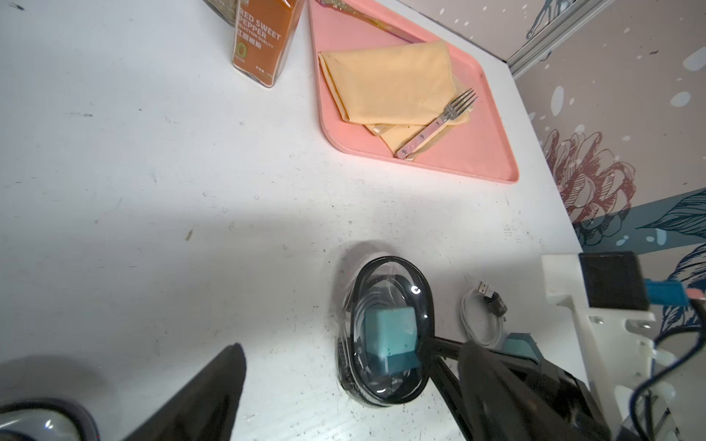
**Compute the distance along the gripper's forward axis from the finger tips to the fork seen at (439, 122).**
31.9 cm more.

**Compared with the jaws, is the fork seen at (439, 122) on the left or the right?**
Right, that's it.

**To center the gripper's aim on the fork seen at (439, 122), which vertical direction in the camera picture?**
Head up to aim at the fork seen at (439, 122).

